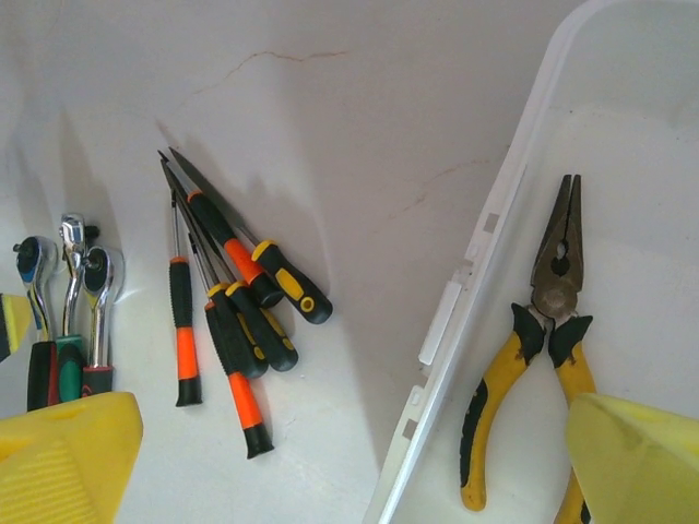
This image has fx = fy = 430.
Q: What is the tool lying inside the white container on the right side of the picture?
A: It is a pair of long-nose pliers.
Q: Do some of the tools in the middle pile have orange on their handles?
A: Yes, some do.
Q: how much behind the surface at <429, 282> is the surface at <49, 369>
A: Roughly 7.4 centimeters.
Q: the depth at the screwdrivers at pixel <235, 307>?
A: Roughly 25.7 centimeters.
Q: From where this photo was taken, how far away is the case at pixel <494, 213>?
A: It's about 15.5 centimeters away.
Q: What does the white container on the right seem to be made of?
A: White plastic
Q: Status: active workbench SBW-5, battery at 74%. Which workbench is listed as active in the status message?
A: The active workbench is SBW-5.
